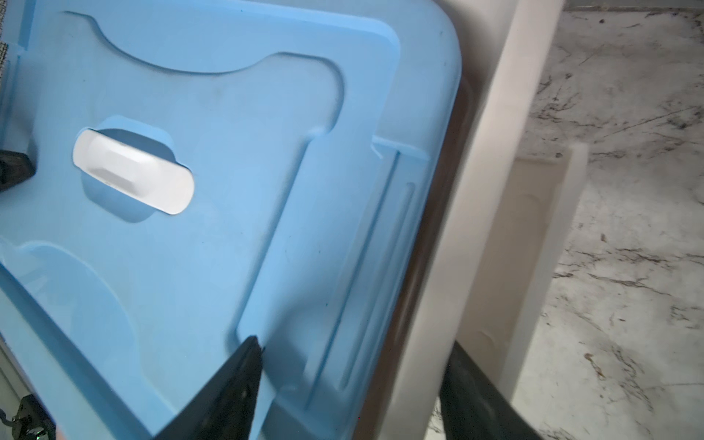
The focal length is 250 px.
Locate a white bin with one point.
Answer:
[495, 191]

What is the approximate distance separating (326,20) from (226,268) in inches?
4.47

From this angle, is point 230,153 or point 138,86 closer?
point 230,153

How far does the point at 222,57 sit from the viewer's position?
12.9 cm

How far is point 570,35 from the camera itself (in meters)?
0.23

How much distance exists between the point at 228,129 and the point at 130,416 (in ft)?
0.45

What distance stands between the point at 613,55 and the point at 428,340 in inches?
11.70

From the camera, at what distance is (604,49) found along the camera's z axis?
0.709ft

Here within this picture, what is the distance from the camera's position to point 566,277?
205mm

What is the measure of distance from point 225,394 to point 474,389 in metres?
0.07

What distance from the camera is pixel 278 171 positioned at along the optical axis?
10.9cm

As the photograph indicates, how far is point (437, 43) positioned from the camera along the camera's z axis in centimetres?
9.5

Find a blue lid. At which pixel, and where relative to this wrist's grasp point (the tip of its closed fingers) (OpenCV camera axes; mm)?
[228,191], offset (-52, -59, 22)

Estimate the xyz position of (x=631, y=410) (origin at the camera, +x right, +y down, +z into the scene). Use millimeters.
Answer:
(215, 138, 182)

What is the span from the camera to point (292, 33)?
0.382ft

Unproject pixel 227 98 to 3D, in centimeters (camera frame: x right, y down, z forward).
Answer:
(-5.8, -5.4, 12.5)

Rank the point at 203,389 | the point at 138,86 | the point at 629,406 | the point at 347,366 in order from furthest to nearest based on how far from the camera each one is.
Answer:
the point at 629,406 > the point at 138,86 > the point at 347,366 > the point at 203,389

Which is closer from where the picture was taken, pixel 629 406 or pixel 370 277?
pixel 370 277

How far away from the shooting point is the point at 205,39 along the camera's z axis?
0.14 meters
